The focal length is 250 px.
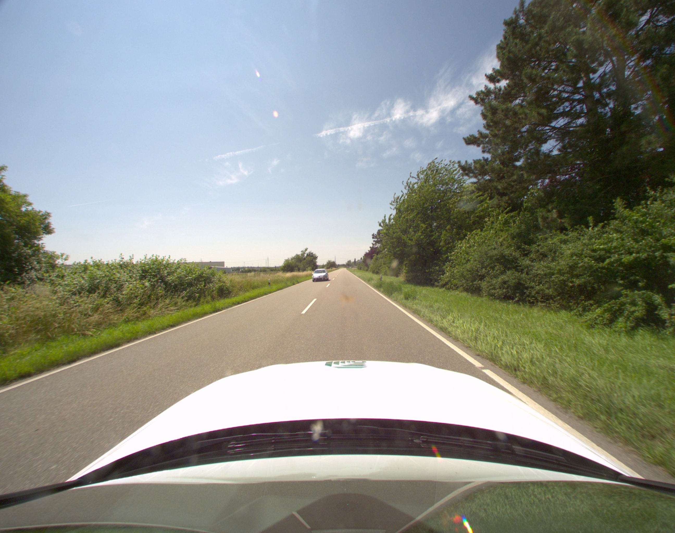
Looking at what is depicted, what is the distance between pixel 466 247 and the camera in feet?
49.0

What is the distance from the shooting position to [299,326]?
6.64 m

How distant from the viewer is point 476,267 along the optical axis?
12816 mm

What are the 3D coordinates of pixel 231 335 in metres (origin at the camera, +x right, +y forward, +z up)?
(-2.68, 6.11, -1.68)

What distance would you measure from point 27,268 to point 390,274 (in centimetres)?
3782

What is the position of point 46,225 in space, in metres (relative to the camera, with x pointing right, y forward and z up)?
(-13.86, 11.84, 1.84)

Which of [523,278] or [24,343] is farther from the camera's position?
[523,278]

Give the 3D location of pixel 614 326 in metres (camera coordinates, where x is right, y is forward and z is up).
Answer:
(6.10, 5.66, -1.36)

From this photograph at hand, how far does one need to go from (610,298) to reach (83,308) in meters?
14.0

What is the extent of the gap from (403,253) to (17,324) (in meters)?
21.6

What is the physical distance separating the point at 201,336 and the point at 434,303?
7294 mm

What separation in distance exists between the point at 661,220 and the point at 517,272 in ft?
13.4

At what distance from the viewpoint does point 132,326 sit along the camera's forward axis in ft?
21.8

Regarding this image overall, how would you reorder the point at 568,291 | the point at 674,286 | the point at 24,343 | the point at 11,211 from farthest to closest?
1. the point at 11,211
2. the point at 568,291
3. the point at 24,343
4. the point at 674,286

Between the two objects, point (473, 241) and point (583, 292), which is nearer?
point (583, 292)

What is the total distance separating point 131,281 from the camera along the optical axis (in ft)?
33.7

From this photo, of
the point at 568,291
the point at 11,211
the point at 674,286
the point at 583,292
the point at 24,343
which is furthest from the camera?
the point at 11,211

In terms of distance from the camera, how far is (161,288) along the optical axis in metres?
10.6

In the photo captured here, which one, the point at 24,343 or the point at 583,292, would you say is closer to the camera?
the point at 24,343

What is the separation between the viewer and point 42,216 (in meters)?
11.9

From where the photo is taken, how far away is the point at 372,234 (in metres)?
62.5

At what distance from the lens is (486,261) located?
38.9ft

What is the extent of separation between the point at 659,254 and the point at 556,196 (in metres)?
5.54
